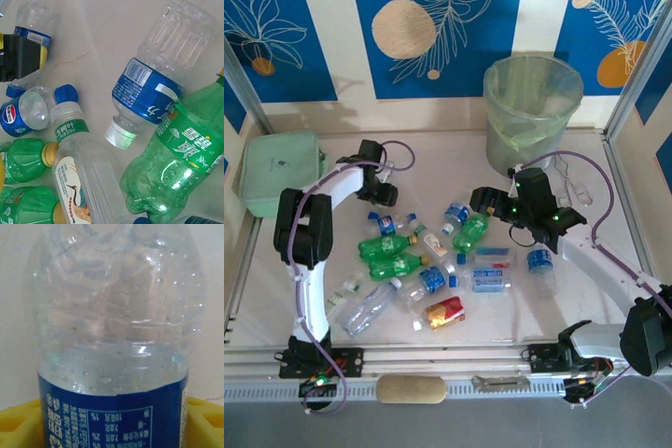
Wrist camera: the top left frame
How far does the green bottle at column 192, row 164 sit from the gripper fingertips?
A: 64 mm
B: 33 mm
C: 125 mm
C
